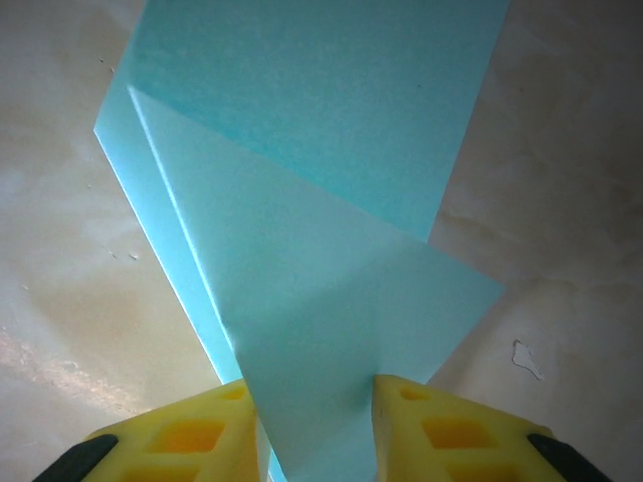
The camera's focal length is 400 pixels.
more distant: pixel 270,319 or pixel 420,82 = Pixel 420,82
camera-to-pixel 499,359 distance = 129 millimetres
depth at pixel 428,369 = 119 millimetres
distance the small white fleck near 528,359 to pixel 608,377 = 34 millimetres
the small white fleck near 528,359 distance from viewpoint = 131 millimetres
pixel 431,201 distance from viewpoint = 122 millimetres
